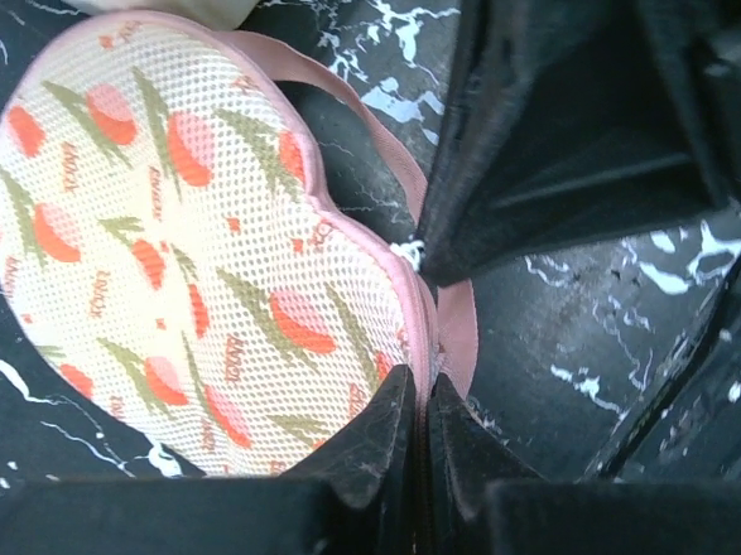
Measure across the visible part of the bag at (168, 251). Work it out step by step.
Actual size ~ 19.3 cm
Opposite edges: (16, 314), (408, 152)
Size in the image = sqrt((408 - 16)**2 + (314 - 152)**2) = 424 px
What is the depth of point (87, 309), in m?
0.234
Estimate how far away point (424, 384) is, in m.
0.126
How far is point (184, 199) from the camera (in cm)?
19.7
